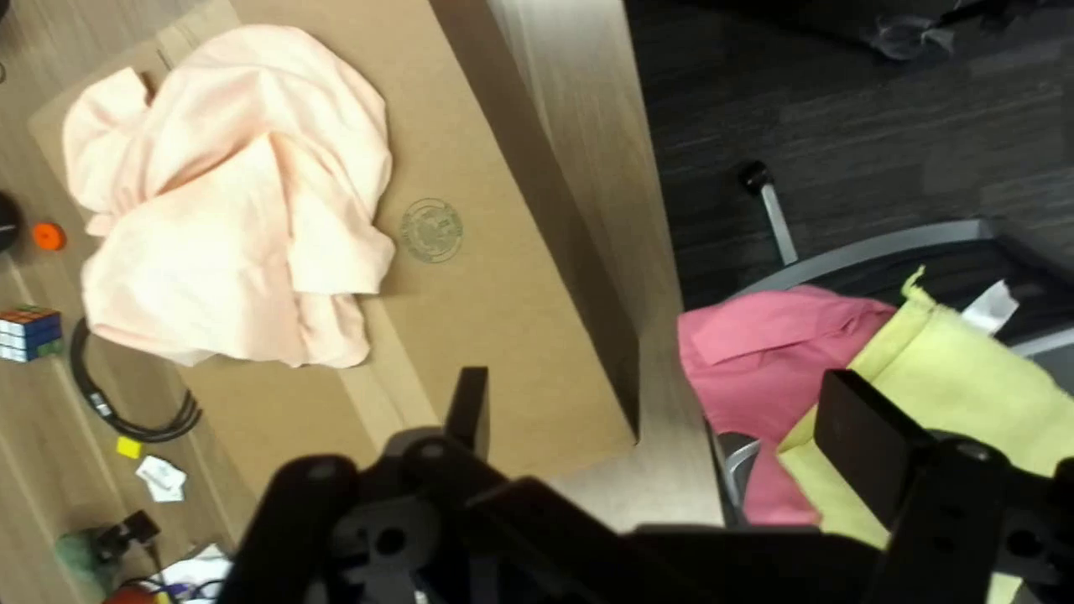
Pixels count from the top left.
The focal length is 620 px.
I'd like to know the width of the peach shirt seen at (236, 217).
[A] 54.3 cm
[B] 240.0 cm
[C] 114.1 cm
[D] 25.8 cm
D

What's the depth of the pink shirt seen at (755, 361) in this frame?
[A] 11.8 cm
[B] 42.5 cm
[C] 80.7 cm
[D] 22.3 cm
B

